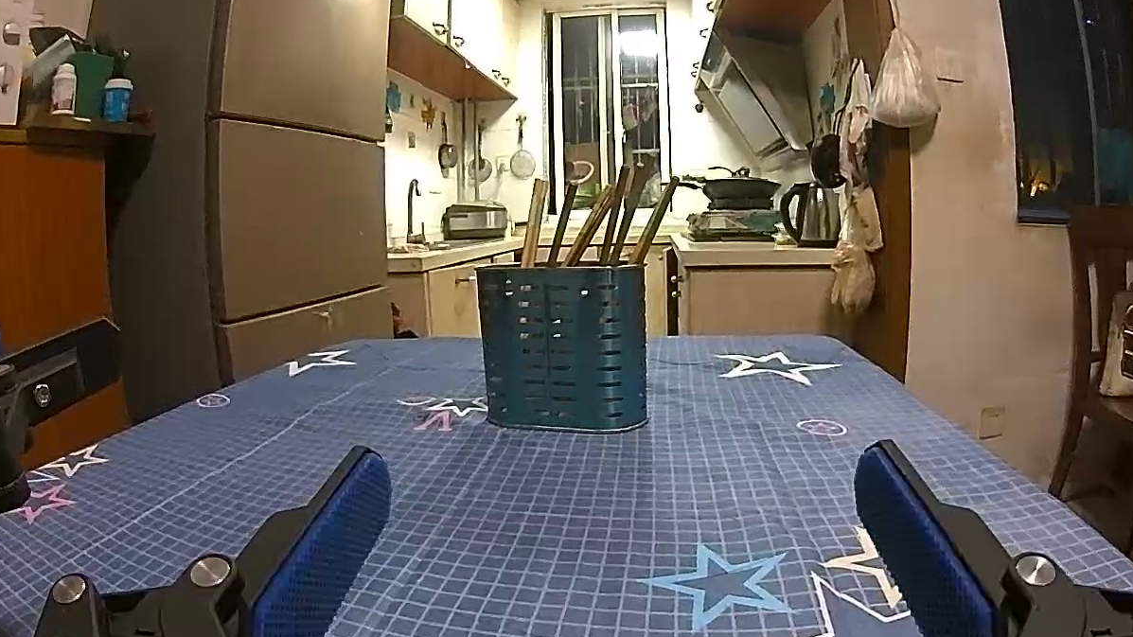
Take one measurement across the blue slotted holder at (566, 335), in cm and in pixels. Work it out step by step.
Real size ≈ 14.2 cm
Edges: (483, 349), (646, 347)
Apparent size = sqrt((646 - 483)^2 + (349 - 347)^2) = 163 px
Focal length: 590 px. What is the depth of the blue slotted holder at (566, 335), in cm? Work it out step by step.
Depth = focal length * real size / apparent size = 590 * 14.2 / 163 = 51.4 cm
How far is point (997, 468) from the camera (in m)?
0.332
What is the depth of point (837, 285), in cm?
152.5
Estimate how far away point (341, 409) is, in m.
0.528
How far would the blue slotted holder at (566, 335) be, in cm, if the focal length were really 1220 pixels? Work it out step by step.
Depth = focal length * real size / apparent size = 1220 * 14.2 / 163 = 106.3 cm
